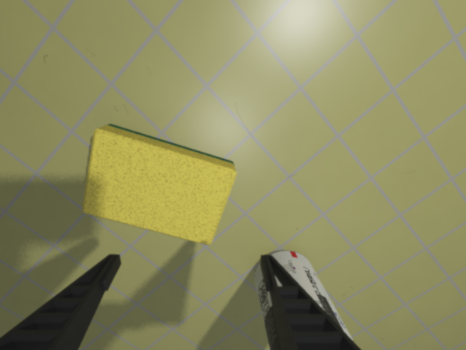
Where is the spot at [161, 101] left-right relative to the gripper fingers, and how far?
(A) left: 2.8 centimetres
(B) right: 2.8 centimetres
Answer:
A
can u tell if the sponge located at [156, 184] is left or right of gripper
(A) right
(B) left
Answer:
B
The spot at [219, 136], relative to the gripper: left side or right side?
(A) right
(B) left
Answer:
A
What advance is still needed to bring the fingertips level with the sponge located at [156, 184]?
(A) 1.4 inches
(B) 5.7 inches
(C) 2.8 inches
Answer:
C
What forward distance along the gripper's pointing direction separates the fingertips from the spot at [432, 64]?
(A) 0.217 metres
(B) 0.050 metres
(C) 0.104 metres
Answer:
C
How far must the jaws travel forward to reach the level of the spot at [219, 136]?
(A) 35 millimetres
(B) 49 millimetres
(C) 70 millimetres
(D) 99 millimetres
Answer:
D
